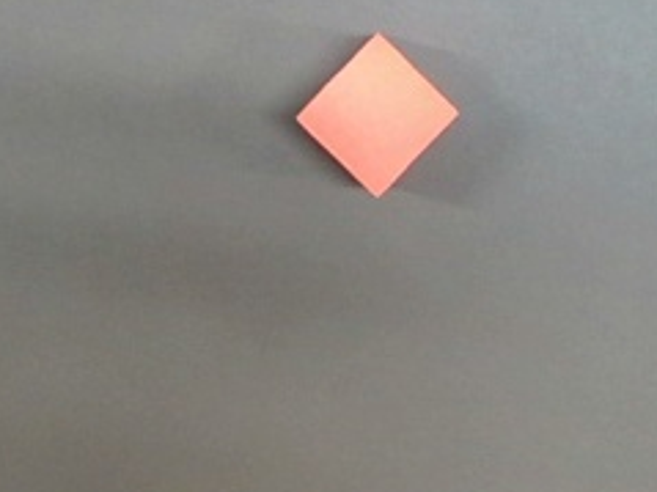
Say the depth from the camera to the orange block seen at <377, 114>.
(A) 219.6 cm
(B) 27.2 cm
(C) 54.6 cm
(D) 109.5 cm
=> C
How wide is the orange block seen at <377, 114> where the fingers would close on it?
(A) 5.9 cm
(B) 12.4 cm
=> A
